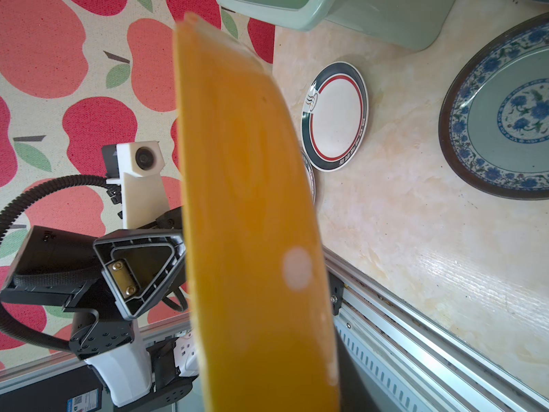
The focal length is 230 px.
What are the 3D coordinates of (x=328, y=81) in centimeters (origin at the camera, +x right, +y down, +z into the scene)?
(10.4, -22.3, 42.2)

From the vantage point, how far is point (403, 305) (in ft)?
1.091

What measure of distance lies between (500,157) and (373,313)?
280 millimetres

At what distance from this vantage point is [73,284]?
9.83 inches

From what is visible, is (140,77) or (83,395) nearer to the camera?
(140,77)

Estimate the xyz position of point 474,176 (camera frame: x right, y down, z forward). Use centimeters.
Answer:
(21.7, -3.0, 23.0)

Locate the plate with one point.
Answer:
(245,214)

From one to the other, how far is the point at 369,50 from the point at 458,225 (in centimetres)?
27.8

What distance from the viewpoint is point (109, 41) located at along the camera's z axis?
20.15 inches

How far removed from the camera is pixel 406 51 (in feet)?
0.969

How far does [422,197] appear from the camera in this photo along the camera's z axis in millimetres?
294

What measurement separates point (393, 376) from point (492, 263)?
0.762 ft

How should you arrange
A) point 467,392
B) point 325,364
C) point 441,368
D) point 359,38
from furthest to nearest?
point 359,38, point 441,368, point 467,392, point 325,364

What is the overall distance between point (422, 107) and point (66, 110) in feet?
2.200

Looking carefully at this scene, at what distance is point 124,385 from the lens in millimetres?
368

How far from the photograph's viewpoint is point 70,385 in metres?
0.722

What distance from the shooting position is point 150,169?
9.49 inches

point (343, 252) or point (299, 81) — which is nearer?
point (343, 252)
